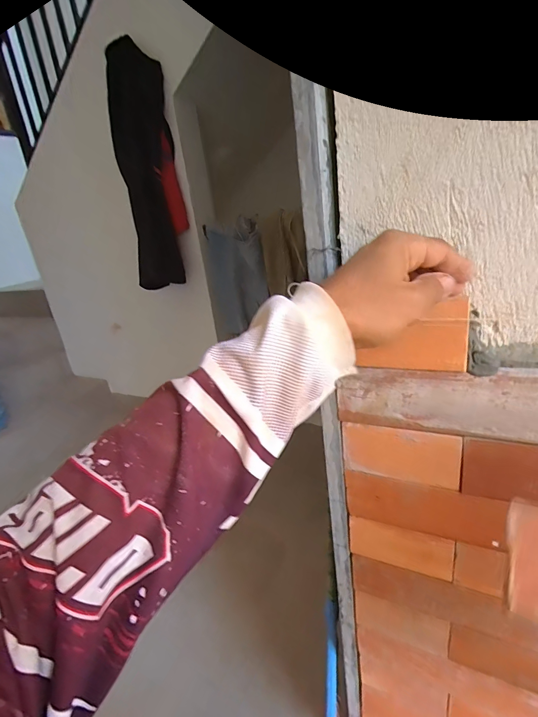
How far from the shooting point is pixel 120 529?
212mm

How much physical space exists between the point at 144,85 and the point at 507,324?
1493mm

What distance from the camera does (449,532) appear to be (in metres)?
0.379

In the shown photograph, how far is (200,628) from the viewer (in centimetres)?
90.7

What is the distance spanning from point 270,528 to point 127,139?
151.0 cm

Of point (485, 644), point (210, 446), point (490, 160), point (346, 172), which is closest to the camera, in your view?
point (210, 446)

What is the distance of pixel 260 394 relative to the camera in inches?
8.99

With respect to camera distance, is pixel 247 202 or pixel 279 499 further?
pixel 247 202

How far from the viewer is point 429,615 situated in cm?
43.7

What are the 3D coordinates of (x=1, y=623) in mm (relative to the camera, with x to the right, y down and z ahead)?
(-136, 135, 191)

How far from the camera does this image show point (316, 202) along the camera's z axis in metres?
0.314

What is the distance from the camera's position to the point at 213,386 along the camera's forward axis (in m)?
0.225

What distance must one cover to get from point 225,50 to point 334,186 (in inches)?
60.99

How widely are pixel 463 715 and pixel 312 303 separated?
0.575 metres

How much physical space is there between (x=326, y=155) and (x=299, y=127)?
1.27 inches

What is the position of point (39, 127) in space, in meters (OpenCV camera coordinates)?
(-1.092, -1.097, 1.776)

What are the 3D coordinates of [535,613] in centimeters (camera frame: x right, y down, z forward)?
(16.2, 15.5, 22.7)

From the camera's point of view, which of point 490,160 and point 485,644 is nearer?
point 490,160

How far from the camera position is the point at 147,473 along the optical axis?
22.0 cm

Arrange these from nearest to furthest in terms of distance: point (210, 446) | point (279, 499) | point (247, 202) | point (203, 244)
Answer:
point (210, 446) → point (279, 499) → point (203, 244) → point (247, 202)

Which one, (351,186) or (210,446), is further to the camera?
(351,186)

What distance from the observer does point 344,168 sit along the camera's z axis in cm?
31.4

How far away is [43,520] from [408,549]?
368 millimetres
